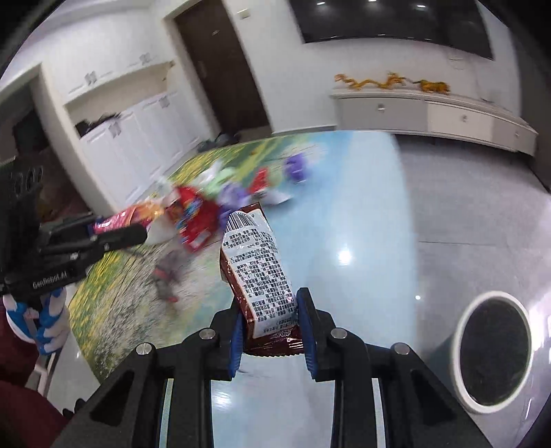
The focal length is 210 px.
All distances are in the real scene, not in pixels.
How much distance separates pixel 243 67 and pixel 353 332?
259.1 centimetres

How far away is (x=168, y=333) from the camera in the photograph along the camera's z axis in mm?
183

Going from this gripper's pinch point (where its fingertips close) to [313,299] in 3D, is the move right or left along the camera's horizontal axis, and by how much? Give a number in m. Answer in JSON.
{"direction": "right", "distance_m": 0.033}

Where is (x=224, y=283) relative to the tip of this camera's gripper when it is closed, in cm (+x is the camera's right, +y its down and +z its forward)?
(-5.1, 0.8, 8.3)

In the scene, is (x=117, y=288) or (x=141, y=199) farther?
(x=141, y=199)

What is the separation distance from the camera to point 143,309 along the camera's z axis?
0.709ft

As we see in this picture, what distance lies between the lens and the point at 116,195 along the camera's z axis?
1503 millimetres

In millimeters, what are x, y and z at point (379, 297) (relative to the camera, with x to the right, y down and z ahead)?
(86, 46, 151)

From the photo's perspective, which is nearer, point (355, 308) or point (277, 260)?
point (277, 260)

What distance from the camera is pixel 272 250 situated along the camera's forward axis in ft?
0.415

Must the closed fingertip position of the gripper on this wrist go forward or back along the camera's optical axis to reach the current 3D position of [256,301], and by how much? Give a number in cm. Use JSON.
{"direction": "back", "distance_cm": 2.4}

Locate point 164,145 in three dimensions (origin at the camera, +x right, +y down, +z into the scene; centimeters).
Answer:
(-116.6, -102.3, 191.5)

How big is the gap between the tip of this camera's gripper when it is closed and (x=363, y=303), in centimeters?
7.6

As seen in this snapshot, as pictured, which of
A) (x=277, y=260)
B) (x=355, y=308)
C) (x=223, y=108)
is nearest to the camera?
(x=277, y=260)

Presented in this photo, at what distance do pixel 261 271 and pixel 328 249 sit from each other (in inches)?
4.12

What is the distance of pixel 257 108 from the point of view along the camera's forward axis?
2130 mm

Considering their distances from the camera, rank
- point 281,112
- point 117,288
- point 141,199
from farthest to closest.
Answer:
point 141,199 → point 281,112 → point 117,288

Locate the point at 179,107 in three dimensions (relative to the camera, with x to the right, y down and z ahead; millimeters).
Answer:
(-1104, -1576, 1977)

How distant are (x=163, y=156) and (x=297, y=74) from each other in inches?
61.63

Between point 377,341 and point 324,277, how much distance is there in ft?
0.240

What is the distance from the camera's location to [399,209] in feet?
0.681

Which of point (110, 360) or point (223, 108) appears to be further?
point (223, 108)

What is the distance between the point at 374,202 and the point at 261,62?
172.4 centimetres

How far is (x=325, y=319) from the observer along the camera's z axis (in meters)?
0.090

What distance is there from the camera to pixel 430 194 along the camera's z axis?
2.673ft

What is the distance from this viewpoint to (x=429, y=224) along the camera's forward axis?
706 mm

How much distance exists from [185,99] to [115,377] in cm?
284.6
